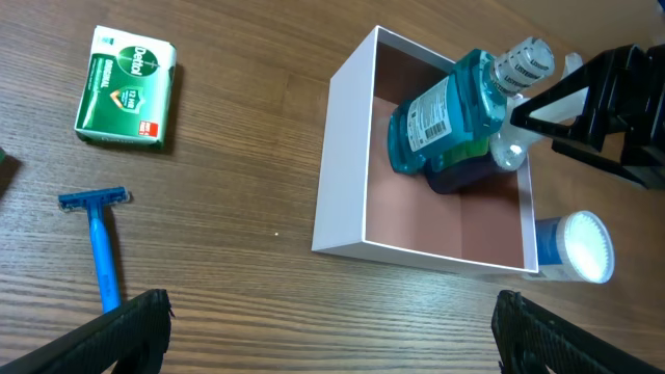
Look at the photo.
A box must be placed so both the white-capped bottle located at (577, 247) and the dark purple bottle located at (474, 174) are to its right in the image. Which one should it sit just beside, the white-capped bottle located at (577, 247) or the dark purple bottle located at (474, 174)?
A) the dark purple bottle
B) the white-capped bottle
A) the dark purple bottle
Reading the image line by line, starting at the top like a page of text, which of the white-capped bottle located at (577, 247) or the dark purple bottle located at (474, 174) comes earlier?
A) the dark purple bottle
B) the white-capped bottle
A) the dark purple bottle
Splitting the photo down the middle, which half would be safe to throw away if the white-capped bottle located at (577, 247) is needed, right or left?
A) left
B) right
A) left
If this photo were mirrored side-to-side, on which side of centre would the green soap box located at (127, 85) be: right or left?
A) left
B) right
B) right
